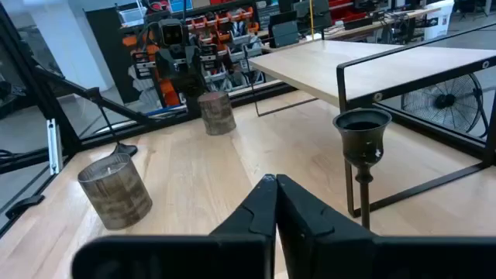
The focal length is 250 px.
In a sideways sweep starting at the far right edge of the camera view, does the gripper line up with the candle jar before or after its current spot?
after

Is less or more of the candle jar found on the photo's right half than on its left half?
less

